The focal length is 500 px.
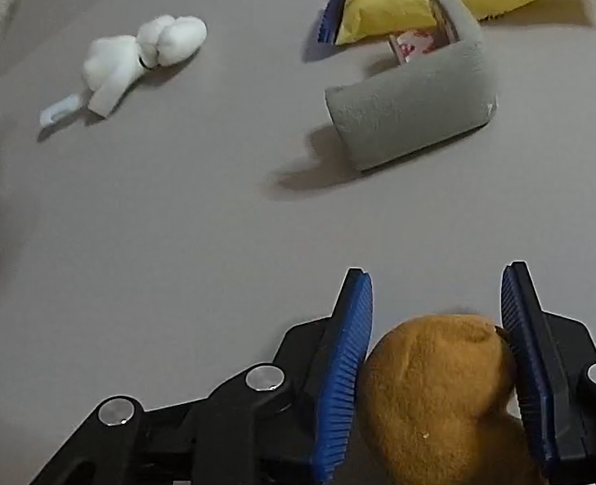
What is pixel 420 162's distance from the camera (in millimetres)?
167

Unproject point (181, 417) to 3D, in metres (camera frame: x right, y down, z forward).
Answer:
(-0.022, 0.031, 0.084)

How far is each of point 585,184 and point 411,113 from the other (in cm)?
6.1

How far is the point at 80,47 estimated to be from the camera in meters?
0.340

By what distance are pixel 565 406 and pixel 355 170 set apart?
0.121 meters

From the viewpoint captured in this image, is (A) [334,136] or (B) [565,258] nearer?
(B) [565,258]

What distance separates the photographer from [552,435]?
0.215 feet

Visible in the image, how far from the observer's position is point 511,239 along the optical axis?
0.455ft

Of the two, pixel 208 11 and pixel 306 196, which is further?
pixel 208 11

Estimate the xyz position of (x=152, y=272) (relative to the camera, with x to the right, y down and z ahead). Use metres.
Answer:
(-0.055, 0.013, 0.184)

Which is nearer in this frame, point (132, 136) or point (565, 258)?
point (565, 258)

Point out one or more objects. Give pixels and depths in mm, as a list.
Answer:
- small white plush toy [141, 52]: 250 mm

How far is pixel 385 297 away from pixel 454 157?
56 mm

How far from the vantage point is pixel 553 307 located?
0.123m

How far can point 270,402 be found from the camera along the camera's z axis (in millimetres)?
80

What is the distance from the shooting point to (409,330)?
3.80 inches

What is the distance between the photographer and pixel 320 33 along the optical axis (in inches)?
8.63

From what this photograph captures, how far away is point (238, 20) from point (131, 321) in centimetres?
18.2
